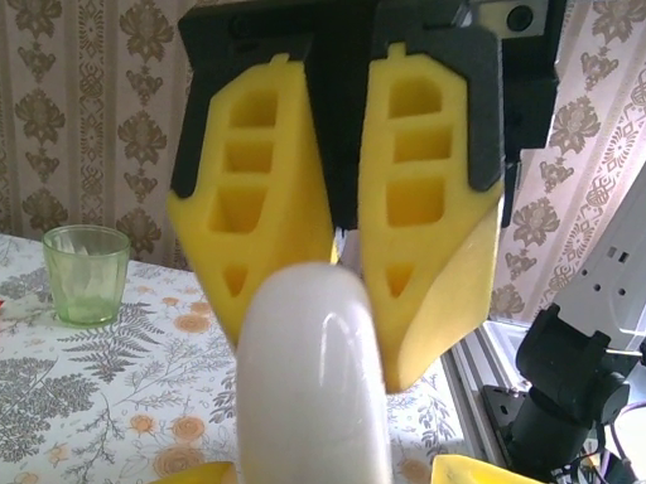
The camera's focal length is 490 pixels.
Moving the green cup which way, right or left, would make it more off-centre in the picture? left
If a spotlight crossed the photo starting at the left edge, would it light the green cup after or before lighting the centre? before
